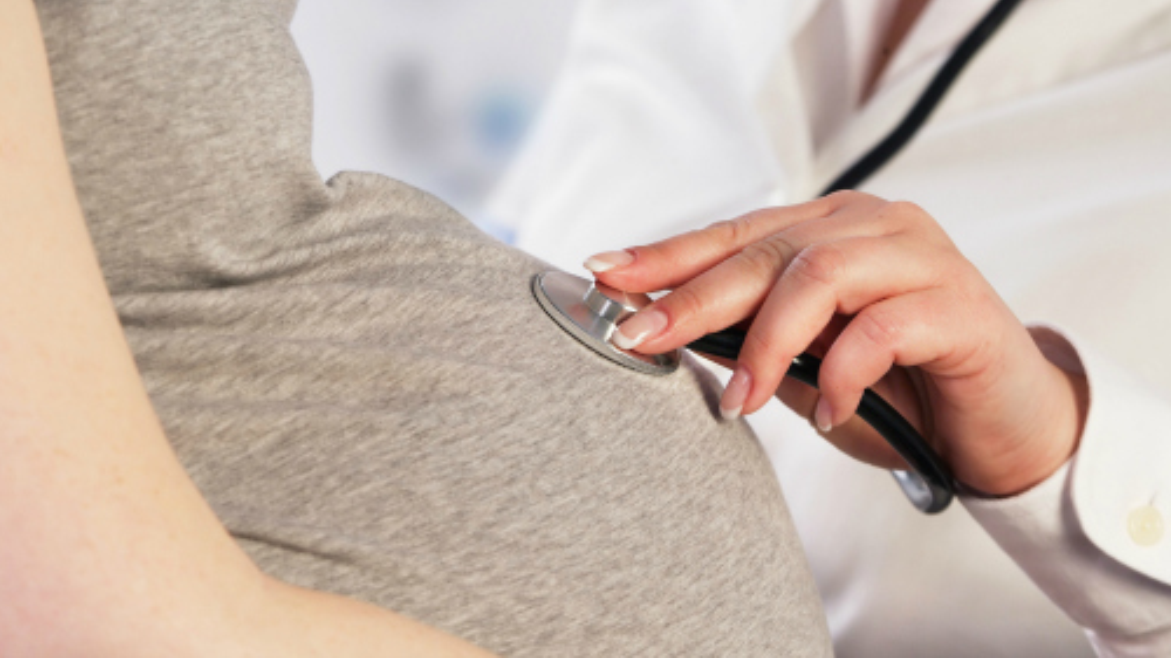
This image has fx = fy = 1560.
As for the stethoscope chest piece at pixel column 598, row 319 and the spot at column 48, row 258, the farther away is the stethoscope chest piece at pixel column 598, row 319.
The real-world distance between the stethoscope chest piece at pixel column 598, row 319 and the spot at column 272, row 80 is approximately 10.5 cm.
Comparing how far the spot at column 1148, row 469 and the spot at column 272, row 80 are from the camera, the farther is the spot at column 1148, row 469.
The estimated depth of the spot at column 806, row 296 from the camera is 41.1 cm.
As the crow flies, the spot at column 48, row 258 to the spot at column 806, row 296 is 20.1 cm.
